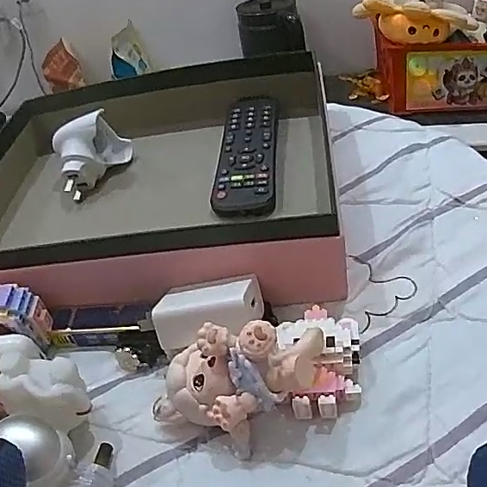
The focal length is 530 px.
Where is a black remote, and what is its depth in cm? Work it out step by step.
Pixel: (248, 157)
Opposite edges: (218, 156), (276, 158)
Size in the image = √((276 - 218)² + (158 - 156)²) = 58 px
True size ≈ 4.4 cm
Depth = focal length × true size / size in the image = 530 × 4.4 / 58 = 40.2 cm
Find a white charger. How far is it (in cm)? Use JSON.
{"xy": [211, 311], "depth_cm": 26.2}
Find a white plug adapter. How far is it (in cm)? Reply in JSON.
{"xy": [87, 148], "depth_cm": 40.1}
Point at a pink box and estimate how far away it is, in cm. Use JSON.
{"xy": [99, 276], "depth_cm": 29.7}
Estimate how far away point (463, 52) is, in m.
0.91
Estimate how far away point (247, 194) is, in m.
0.36
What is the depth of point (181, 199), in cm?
38.7
